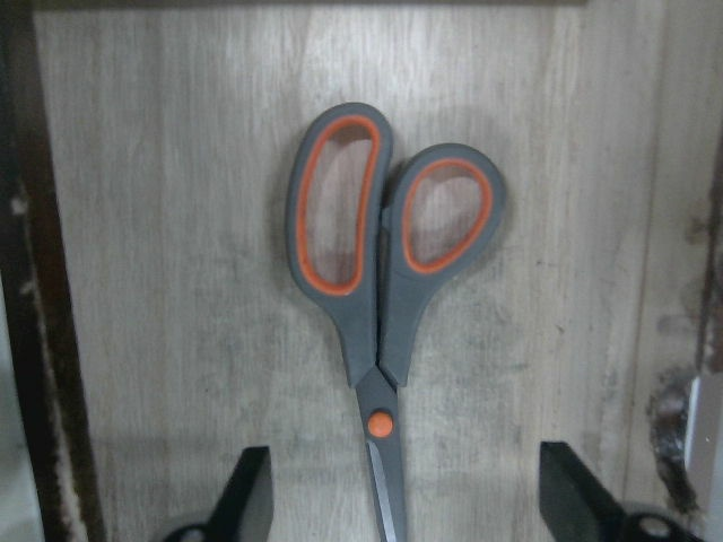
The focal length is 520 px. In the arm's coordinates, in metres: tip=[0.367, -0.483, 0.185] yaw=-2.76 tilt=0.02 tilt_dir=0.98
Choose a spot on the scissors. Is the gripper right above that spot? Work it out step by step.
Scissors: pixel (379, 260)
Spot straight below the gripper: (396, 401)
Error right in the picture: about -0.006 m
Error up in the picture: about 0.057 m
Picture right, in the arm's axes = (cos(yaw), sin(yaw)) = (cos(-2.76), sin(-2.76)) = (-0.928, -0.372)
Picture up, in the arm's axes = (-sin(yaw), cos(yaw)) = (0.372, -0.928)
Move = error right * picture right + error up * picture up = -0.006 * (-0.928, -0.372) + 0.057 * (0.372, -0.928) = (0.027, -0.051) m
Target = tip + move = (0.367, -0.483) + (0.027, -0.051) = (0.394, -0.534) m
Distance to move = sqrt(0.027^2 + (-0.051)^2) = 0.058 m
Lined up (within 0.02 m)? 0.058 >= 0.02, so no
